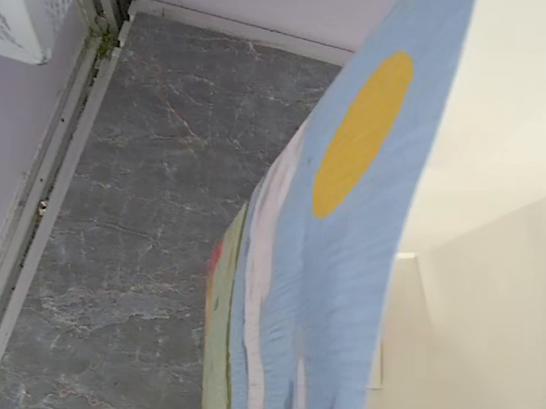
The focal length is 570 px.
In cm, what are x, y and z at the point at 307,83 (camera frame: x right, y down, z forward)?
(3.4, -9.8, 54.6)

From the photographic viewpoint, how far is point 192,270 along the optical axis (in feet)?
1.519

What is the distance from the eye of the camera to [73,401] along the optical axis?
41.2 centimetres

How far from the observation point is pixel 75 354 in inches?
16.86

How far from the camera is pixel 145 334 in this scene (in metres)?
0.437

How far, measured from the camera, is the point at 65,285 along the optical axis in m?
0.453

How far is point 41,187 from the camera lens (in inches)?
19.45

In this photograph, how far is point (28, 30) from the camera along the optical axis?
18.1 cm

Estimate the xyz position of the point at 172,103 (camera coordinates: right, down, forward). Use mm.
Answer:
(-86, -79, 533)

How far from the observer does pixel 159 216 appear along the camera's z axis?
48.2cm

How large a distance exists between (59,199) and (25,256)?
52 millimetres

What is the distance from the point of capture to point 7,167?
0.501 meters

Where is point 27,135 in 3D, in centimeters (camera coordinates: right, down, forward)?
(-20.9, -5.1, 52.2)
